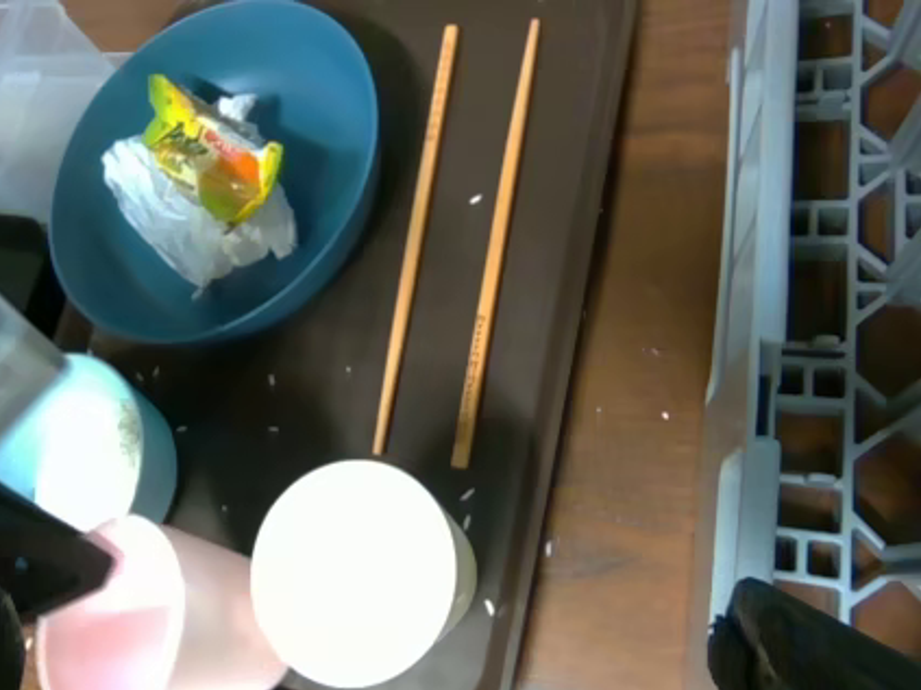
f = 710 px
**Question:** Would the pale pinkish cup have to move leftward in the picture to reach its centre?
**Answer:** no

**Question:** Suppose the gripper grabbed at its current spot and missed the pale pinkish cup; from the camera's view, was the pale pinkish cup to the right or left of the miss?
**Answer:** left

